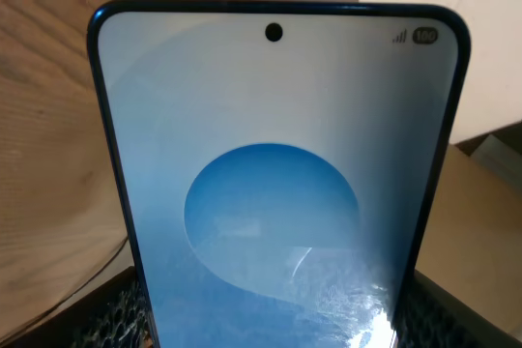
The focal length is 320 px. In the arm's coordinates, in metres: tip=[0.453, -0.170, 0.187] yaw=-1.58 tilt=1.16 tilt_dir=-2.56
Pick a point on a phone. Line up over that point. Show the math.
Phone: at (278, 102)
Where the gripper would land: (272, 285)
Offset right in the image ≈ 0.033 m
Offset up in the image ≈ 0.039 m
Image right, in the arm's axes = (cos(yaw), sin(yaw)) = (cos(-1.58), sin(-1.58)) = (-0.009, -1.000)
Image up, in the arm's axes = (-sin(yaw), cos(yaw)) = (1.000, -0.009)
Move = offset right × image right + offset up × image up = 0.033 × (-0.009, -1.000) + 0.039 × (1.000, -0.009) = (0.039, -0.033) m
Target = tip + move = (0.453, -0.170) + (0.039, -0.033) = (0.492, -0.203) m
Distance to move = √(0.039² + (-0.033)²) = 0.051 m
Lined up already (within 0.02 m)? 0.051 ≥ 0.02, so no
